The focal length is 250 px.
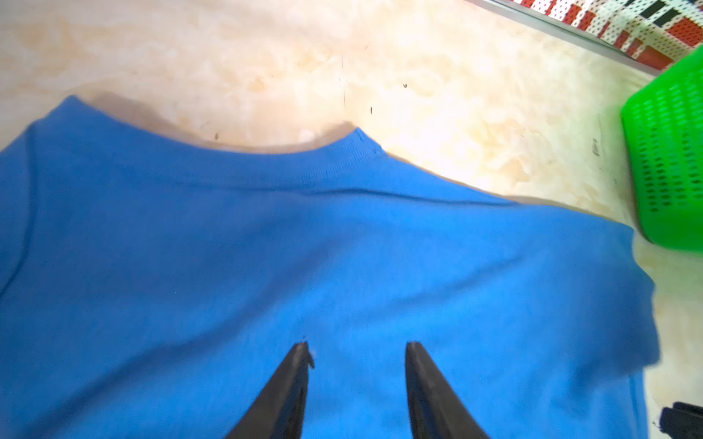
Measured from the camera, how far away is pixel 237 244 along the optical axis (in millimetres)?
164

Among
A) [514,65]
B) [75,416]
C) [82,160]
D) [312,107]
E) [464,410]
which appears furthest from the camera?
[514,65]

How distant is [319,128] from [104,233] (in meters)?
0.152

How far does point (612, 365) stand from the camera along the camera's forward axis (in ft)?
0.768

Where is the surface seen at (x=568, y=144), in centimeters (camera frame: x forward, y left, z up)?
(29.4, -25.4, 8.1)

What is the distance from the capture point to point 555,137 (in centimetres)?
29.0

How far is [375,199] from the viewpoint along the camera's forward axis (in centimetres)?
19.9

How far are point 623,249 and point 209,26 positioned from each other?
1.520 ft

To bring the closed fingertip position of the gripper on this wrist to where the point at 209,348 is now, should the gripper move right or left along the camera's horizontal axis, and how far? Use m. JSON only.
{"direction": "left", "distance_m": 0.086}

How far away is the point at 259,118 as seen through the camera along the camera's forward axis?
0.191 metres

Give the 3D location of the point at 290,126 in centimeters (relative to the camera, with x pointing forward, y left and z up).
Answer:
(19.7, 5.1, 6.8)

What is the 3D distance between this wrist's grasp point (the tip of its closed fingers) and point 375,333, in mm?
87

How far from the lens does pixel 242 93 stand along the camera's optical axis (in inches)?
7.54

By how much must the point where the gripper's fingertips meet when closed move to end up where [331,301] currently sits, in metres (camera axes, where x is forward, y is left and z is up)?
(0.077, 0.016, -0.004)

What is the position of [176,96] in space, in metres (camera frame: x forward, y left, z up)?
(0.177, 0.128, 0.081)

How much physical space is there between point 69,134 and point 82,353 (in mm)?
120

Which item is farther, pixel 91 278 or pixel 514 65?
pixel 514 65

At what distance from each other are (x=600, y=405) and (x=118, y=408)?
364 millimetres

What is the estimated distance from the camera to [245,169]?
17.8 cm

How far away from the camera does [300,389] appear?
0.084 m

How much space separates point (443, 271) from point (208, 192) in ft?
0.604

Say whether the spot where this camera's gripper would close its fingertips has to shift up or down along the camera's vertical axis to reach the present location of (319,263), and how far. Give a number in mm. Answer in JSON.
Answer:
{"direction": "up", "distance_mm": 20}

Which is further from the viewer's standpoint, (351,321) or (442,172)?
(442,172)

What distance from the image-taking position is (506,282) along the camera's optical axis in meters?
0.219

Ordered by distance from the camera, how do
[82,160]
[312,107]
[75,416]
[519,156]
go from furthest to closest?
1. [519,156]
2. [312,107]
3. [82,160]
4. [75,416]

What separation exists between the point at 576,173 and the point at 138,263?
16.44 inches

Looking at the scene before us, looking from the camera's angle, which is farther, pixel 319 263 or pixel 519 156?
pixel 519 156
